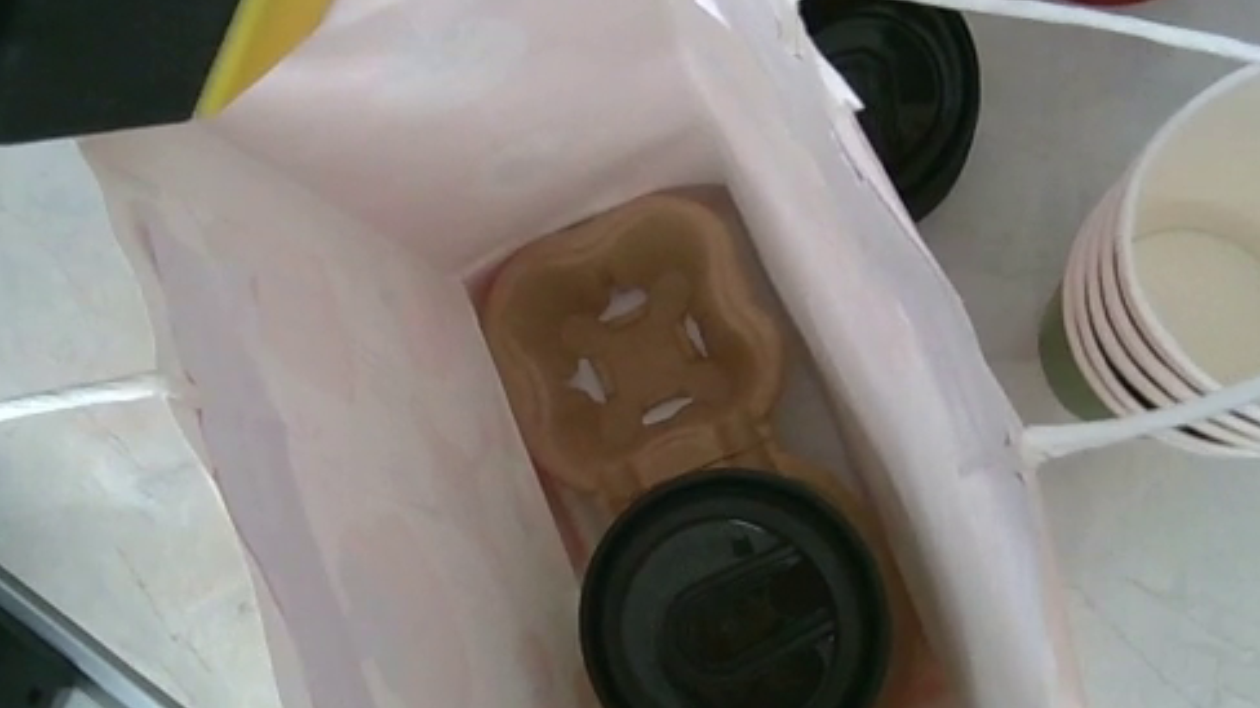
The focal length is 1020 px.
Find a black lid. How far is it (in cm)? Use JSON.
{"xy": [731, 595], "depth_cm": 28.3}
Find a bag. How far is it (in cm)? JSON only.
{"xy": [561, 40], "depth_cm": 24.7}
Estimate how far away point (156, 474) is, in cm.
47.3
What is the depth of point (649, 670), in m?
0.285
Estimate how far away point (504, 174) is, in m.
0.318
